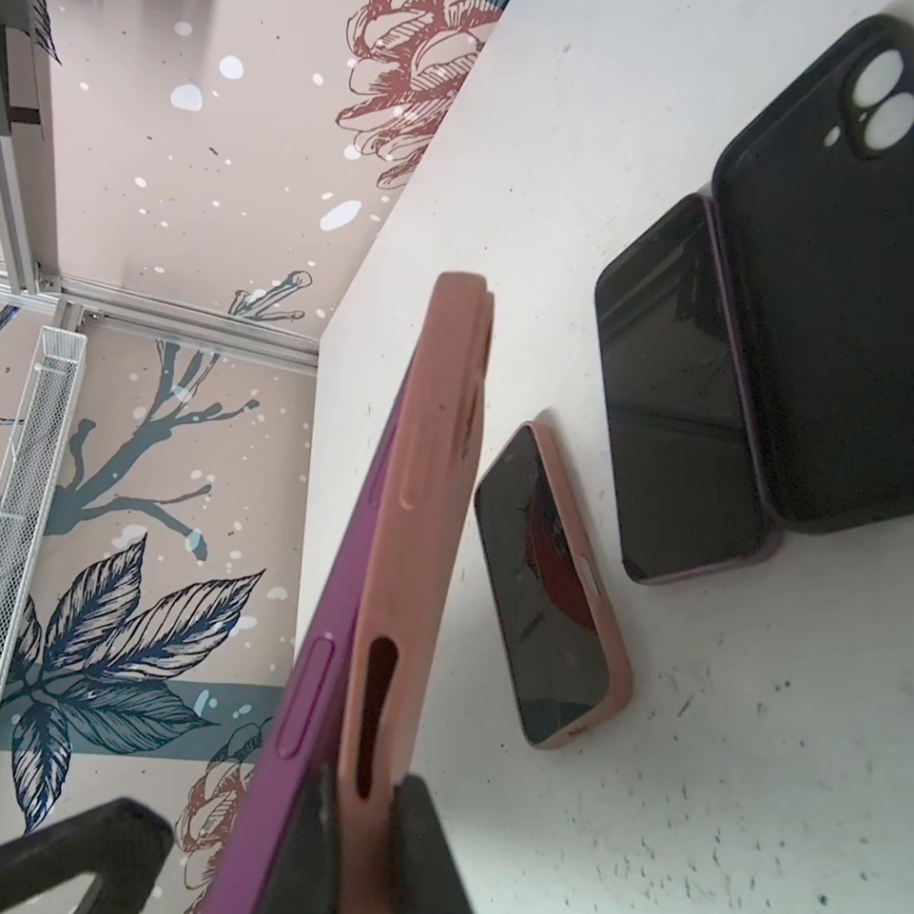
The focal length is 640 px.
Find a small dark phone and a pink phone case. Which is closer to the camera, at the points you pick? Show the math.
Small dark phone: at (694, 519), depth ≈ 24.7 cm
Pink phone case: at (440, 417), depth ≈ 12.1 cm
Compare the depths: 12.1 < 24.7
Closer: pink phone case
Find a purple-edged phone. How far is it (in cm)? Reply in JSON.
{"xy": [307, 726], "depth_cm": 9.6}
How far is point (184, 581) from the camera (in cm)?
84.6
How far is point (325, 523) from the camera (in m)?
0.76
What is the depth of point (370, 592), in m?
0.10
